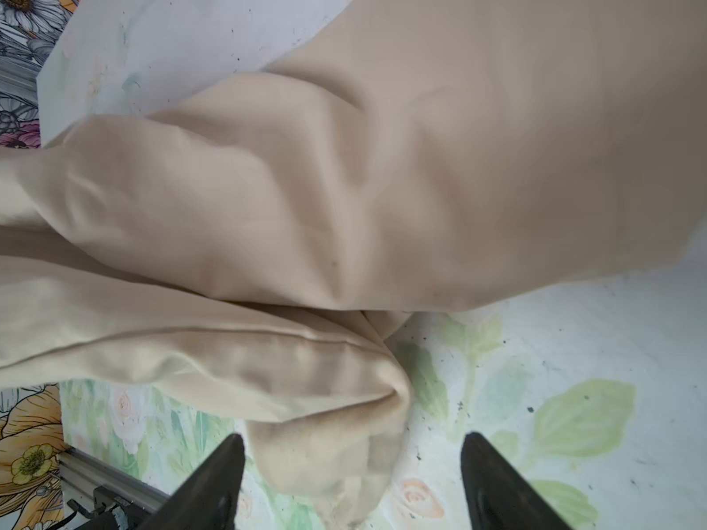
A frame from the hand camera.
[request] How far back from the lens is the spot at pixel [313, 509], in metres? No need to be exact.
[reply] About 0.24 metres
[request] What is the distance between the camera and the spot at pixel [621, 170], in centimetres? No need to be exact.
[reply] About 14 centimetres
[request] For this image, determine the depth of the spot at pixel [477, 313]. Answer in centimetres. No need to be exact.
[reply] About 18 centimetres
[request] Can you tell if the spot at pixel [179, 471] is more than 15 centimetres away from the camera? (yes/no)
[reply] Yes
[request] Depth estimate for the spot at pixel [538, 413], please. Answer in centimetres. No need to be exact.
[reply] About 16 centimetres
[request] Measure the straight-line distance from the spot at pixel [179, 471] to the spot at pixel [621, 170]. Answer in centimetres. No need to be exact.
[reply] About 49 centimetres
